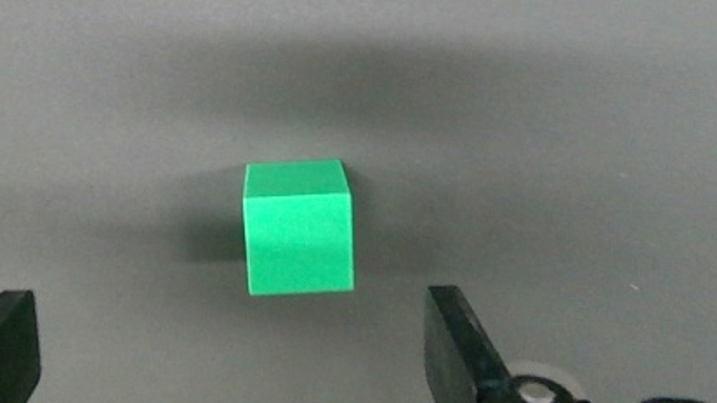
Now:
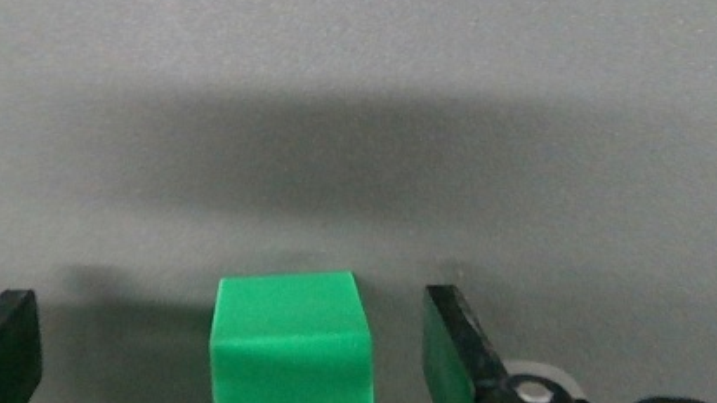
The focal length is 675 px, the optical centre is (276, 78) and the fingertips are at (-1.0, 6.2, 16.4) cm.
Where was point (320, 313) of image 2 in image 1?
[317, 182]
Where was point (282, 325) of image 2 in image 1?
[291, 188]
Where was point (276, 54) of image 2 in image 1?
[287, 5]
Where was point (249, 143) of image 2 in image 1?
[266, 70]
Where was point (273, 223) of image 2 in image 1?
[285, 125]
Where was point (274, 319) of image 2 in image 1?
[286, 185]
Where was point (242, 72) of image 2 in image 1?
[261, 17]
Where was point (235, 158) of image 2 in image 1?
[255, 81]
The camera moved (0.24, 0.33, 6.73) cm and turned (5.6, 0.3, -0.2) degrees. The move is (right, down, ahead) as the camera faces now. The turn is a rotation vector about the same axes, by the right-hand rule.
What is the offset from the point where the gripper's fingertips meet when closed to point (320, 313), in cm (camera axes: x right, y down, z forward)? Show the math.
Same point in image 1: (317, 182)
Lens distortion: small
Corrected for the turn = (317, 182) rotated by (-5.6, -0.3, 0.2) degrees = (314, 251)
Parallax in y = 251 - 313 = -62 px
Pixels from centre = 251 - 78 = 173 px
Depth = (focal length * move down - pixels from centre * move ahead) / parallax = (675 * 0.33 - 173 * 6.73) / (-62) = (222.75 - 1164.29) / (-62) = -941.54 / (-62) = 15.2 cm
Right of the camera = (x - centre x) * depth / focal length = (320 - 276) * 15.2 / 675 = 1.0 cm
Down from the camera = (y - centre y) * depth / focal length = (313 - 78) * 15.2 / 675 = 5.3 cm
From the fingertips = (right, down, depth) - fingertips = (1.0, 5.3, 15.2) - (-1.0, 6.2, 16.4) = (2.0, -0.9, -1.2) cm
Between the fingers? maybe
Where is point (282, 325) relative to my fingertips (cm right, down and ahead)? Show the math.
Same point in image 1: (291, 188)
Lens distortion: small
Corrected for the turn = (291, 188) rotated by (-5.6, -0.3, 0.2) degrees = (287, 257)
Parallax in y = 257 - 325 = -68 px
Pixels from centre = 257 - 78 = 179 px
Depth = (focal length * move down - pixels from centre * move ahead) / parallax = (675 * 0.33 - 179 * 6.73) / (-68) = (222.75 - 1204.67) / (-68) = -981.92 / (-68) = 14.4 cm
Right of the camera = (x - centre x) * depth / focal length = (282 - 276) * 14.4 / 675 = 0.1 cm
Down from the camera = (y - centre y) * depth / focal length = (325 - 78) * 14.4 / 675 = 5.3 cm
From the fingertips = (right, down, depth) - fingertips = (0.1, 5.3, 14.4) - (-1.0, 6.2, 16.4) = (1.1, -0.9, -2.0) cm
Between the fingers? maybe
